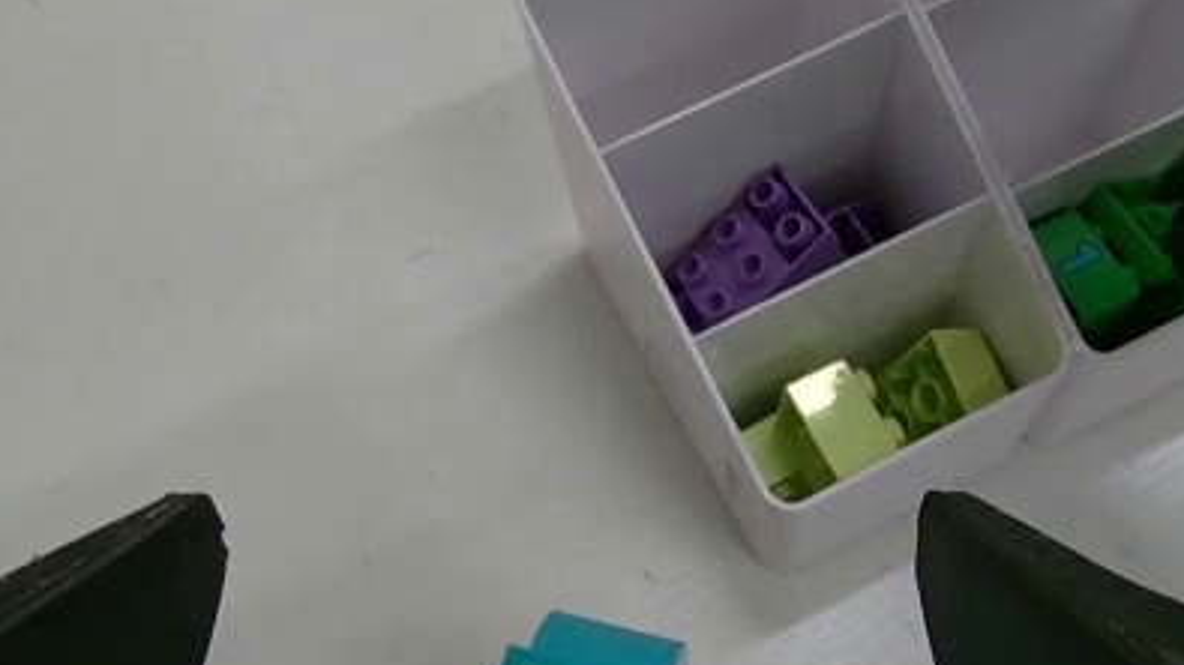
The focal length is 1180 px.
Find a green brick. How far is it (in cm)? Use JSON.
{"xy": [1098, 286], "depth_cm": 32.3}
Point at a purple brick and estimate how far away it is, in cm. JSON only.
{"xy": [765, 241], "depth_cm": 34.5}
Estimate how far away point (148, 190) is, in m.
0.46
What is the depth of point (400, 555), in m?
0.39
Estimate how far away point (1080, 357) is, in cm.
31.4
